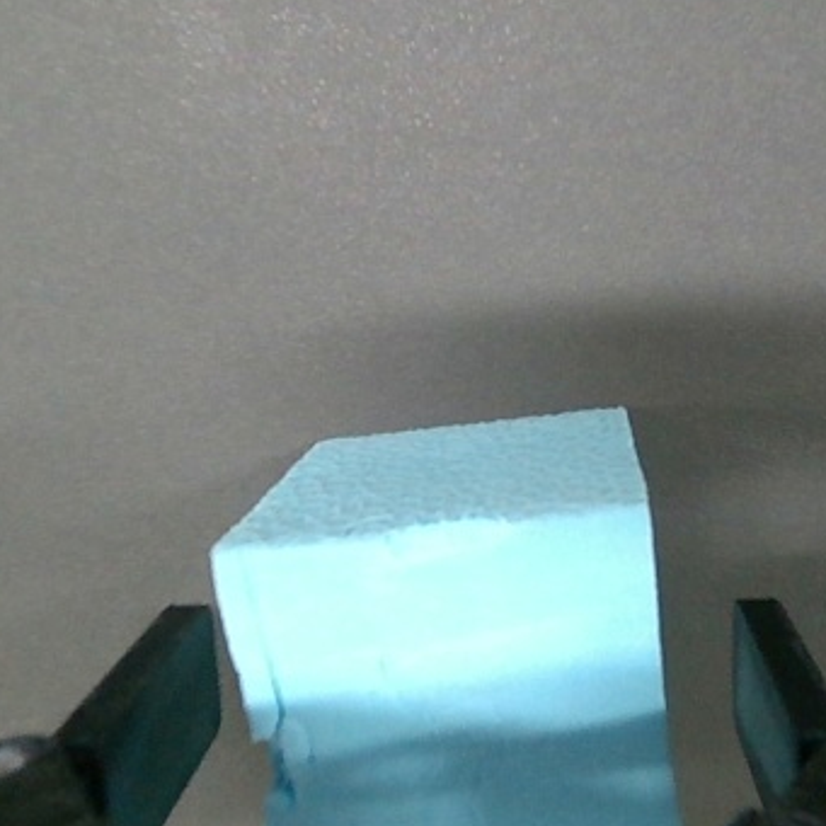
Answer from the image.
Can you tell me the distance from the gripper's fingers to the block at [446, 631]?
5cm.
